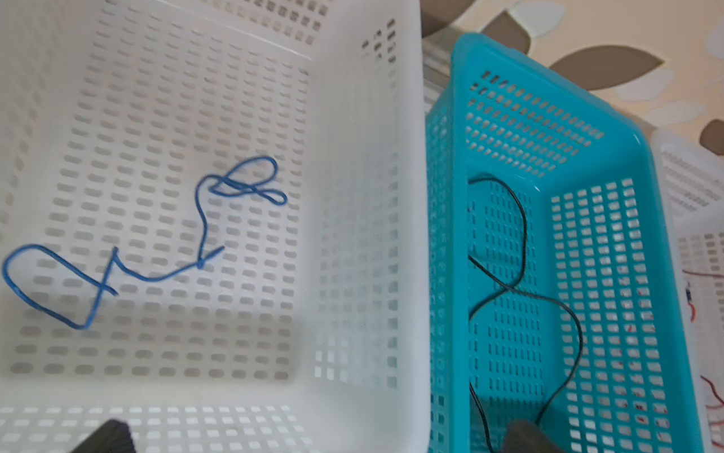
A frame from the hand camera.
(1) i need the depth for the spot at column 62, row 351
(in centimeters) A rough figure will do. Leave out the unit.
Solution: 21
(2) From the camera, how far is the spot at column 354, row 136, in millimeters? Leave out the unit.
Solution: 298
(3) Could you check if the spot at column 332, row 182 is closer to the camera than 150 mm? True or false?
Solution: false
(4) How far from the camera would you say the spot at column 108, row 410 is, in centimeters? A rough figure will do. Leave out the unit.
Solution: 21
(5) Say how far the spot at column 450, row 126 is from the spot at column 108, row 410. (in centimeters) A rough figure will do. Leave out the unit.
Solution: 29
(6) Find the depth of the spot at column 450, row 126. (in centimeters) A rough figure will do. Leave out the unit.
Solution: 29
